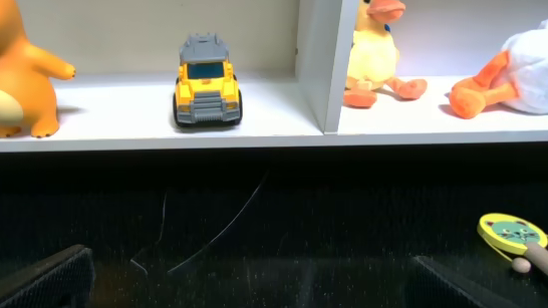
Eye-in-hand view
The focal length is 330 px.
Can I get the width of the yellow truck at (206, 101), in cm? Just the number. 5.3
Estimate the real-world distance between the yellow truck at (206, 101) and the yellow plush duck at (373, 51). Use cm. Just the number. 18.8
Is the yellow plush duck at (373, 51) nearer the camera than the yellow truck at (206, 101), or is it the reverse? yellow truck
